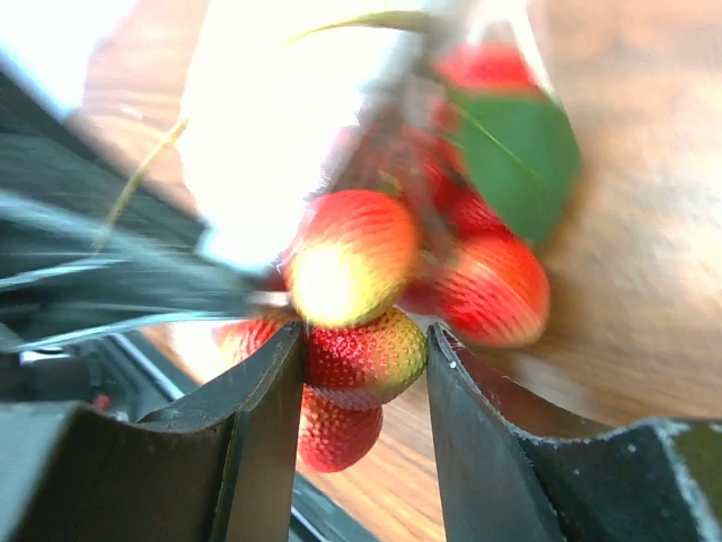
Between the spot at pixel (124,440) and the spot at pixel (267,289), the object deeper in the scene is the spot at pixel (267,289).
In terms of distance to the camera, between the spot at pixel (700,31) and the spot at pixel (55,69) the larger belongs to the spot at pixel (55,69).
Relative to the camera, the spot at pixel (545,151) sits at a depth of 5.9 inches.
